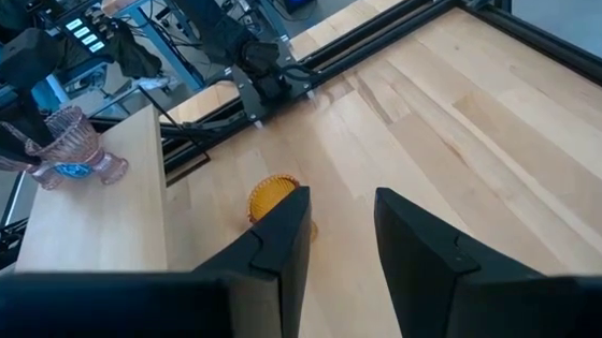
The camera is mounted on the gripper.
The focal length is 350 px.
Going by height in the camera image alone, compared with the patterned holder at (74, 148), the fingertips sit lower.
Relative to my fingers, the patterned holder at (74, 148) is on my left.
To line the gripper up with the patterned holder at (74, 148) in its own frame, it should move 29.6 centimeters to the left and 9.5 centimeters down.
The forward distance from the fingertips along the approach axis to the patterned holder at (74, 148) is 28.8 centimeters.
